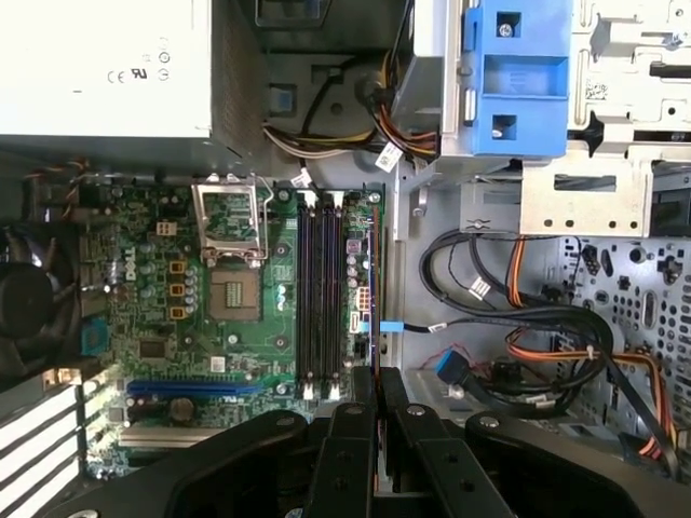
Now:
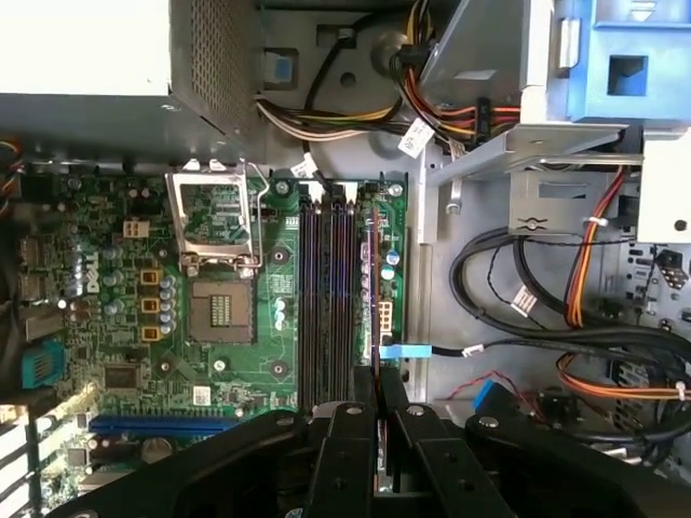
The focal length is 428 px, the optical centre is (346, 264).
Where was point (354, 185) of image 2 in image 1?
[341, 193]
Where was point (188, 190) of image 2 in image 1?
[208, 197]
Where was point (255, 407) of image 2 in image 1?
[261, 373]
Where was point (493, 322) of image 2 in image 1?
[454, 304]
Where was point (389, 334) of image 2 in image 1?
[369, 312]
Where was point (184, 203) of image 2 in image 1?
[205, 208]
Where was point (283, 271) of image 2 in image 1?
[284, 262]
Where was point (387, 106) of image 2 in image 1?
[367, 130]
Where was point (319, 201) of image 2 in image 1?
[313, 206]
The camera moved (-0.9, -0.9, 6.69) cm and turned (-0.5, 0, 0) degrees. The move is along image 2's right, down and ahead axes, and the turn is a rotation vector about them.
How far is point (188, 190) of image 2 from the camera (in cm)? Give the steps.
Same point in image 1: (208, 197)
Lens distortion: small
Without the rotation = (208, 197) rotated by (0.5, 0, 0) degrees = (208, 193)
Disparity in x = 208 - 188 = 20 px
Pixels from centre = 208 - 346 = -138 px
Depth = (focal length × move right - pixels from centre × move ahead) / disparity = (428 × (-0.9) - (-138) × 6.69) / 20 = (-385.2 - (-923.22)) / 20 = 538.02 / 20 = 26.9 cm
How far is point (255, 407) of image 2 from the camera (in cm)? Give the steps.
Same point in image 1: (261, 373)
Lens distortion: small
Without the rotation = (261, 373) rotated by (0.5, 0, 0) degrees = (261, 369)
Disparity in y = 369 - 407 = -38 px
Pixels from centre = 369 - 264 = 105 px
Depth = (focal length × move down - pixels from centre × move ahead) / disparity = (428 × (-0.9) - 105 × 6.69) / (-38) = (-385.2 - 702.45) / (-38) = -1087.65 / (-38) = 28.6 cm
